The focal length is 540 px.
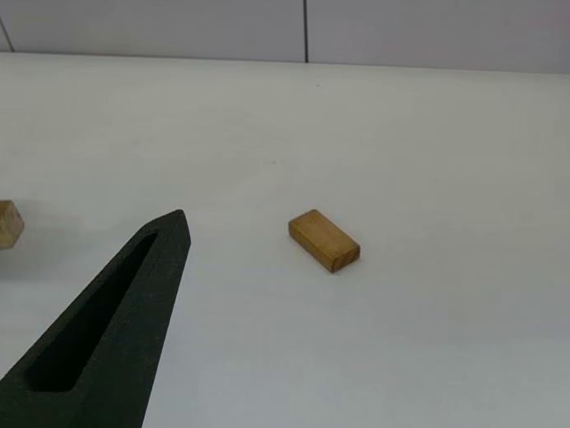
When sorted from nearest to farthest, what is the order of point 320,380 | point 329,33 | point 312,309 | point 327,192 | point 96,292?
point 96,292
point 320,380
point 312,309
point 327,192
point 329,33

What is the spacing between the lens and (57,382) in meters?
0.085

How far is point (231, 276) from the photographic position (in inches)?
16.79

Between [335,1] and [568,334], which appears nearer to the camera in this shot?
[568,334]

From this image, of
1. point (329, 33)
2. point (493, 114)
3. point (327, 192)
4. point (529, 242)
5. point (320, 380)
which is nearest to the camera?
point (320, 380)

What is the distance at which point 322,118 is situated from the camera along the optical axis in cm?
62.4

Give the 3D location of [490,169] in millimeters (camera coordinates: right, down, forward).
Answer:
(209, -45, 525)

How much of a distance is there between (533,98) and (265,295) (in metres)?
0.452

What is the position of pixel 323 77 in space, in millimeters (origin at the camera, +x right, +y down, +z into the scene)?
(53, -178, 711)

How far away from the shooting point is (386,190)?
50.6 cm

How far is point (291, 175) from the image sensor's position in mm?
535

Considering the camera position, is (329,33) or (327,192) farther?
(329,33)

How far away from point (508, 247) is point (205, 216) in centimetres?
26.6

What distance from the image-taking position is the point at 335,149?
22.46 inches

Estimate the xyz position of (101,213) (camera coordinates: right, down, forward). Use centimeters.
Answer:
(-16.3, 0.0, 50.2)

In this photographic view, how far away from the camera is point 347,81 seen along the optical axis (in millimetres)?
700

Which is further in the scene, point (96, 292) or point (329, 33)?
point (329, 33)

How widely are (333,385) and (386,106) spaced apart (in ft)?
1.310

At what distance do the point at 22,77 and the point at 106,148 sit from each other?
0.241 m

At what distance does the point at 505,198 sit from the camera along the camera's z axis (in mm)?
486

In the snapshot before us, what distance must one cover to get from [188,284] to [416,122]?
13.13 inches

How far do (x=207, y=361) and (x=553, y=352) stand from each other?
0.238m

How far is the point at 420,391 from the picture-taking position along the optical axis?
329 mm
